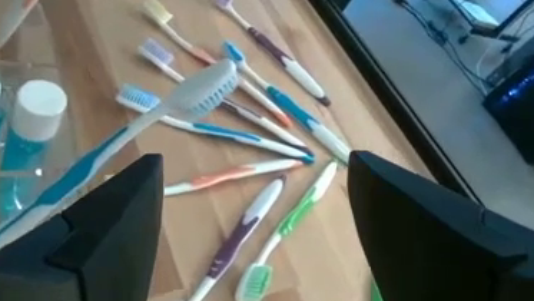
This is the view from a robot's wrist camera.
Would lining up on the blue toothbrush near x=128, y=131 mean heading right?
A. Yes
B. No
B
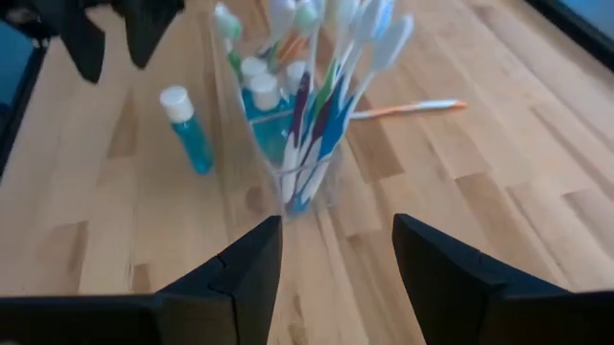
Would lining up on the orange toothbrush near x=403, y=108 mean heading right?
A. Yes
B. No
A
